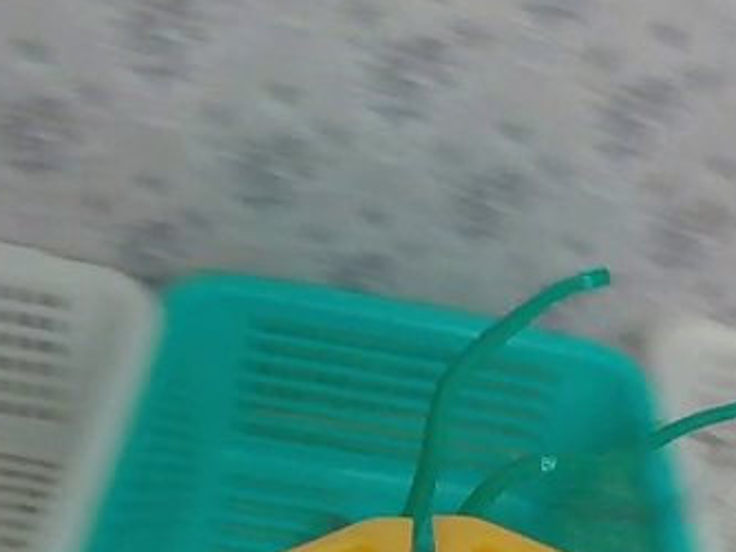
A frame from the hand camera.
the surface at (x=250, y=288) observed depth (centimeters):
46
the surface at (x=491, y=394) range from camera (centimeters):
49
d(the surface at (x=29, y=146), the surface at (x=319, y=449)) (centimeters):
23
which nearer the surface at (x=527, y=345) or the surface at (x=91, y=471):
surface at (x=91, y=471)
farther of the surface at (x=29, y=146) and the surface at (x=319, y=449):
surface at (x=319, y=449)
the surface at (x=14, y=438) range from camera (centimeters):
48
